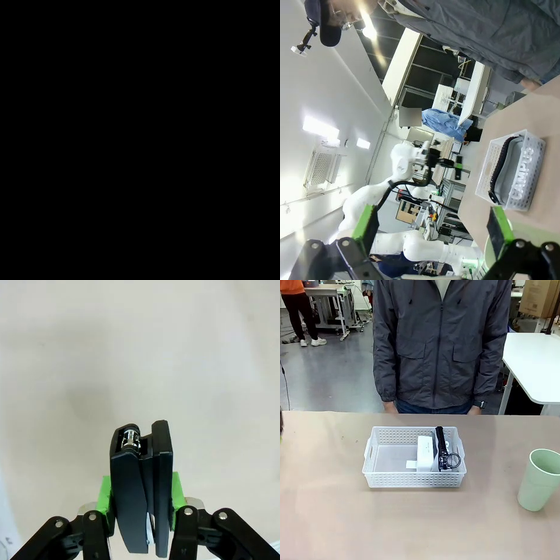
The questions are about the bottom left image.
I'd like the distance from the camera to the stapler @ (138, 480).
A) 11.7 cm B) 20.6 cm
A) 11.7 cm
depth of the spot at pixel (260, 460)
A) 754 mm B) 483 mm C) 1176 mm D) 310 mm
D) 310 mm
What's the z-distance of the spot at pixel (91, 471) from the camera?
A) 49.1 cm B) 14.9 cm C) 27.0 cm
C) 27.0 cm
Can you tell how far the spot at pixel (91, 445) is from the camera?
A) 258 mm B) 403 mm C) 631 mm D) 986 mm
A) 258 mm
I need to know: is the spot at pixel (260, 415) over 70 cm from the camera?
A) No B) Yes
A) No
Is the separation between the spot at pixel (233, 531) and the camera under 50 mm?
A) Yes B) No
B) No
